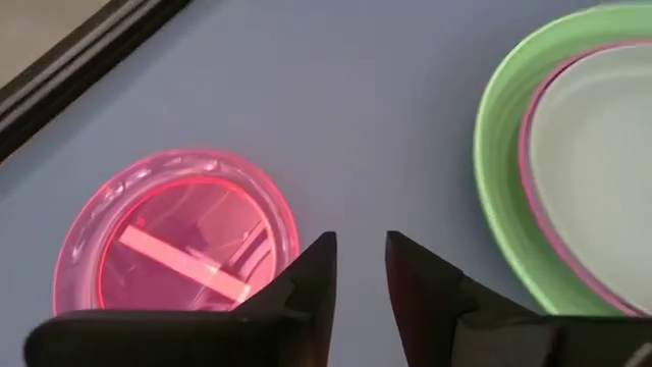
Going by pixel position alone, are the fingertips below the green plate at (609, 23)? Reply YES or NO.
YES
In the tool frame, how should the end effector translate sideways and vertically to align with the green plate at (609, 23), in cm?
Right: 18.7 cm; up: 8.5 cm
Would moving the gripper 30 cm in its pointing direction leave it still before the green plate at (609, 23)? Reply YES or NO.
NO
